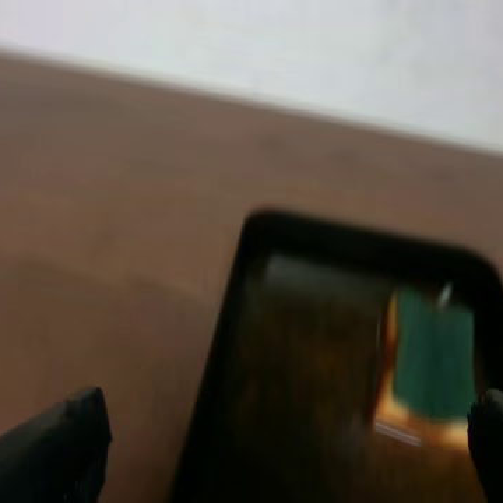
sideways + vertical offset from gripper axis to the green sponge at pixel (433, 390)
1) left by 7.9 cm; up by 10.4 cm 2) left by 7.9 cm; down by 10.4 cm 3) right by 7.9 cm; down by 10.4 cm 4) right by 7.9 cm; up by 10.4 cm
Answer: 3
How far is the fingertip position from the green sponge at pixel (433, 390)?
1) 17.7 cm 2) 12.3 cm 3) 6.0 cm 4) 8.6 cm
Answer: 1
